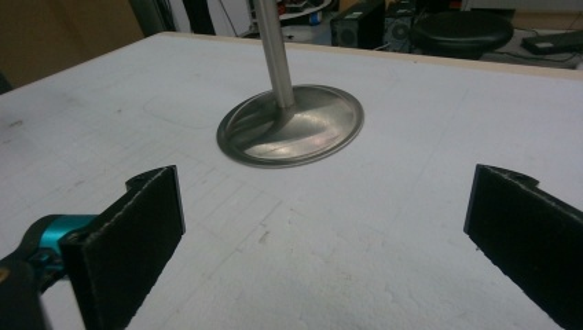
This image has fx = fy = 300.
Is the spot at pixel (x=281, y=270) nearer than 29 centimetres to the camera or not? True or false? True.
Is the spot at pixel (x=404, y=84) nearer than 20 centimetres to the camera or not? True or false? False.
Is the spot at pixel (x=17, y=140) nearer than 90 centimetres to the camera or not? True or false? True.
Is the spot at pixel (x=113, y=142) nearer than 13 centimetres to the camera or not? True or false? False.
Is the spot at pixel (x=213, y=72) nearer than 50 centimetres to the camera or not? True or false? True.
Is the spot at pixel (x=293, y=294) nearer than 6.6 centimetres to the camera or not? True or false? False.
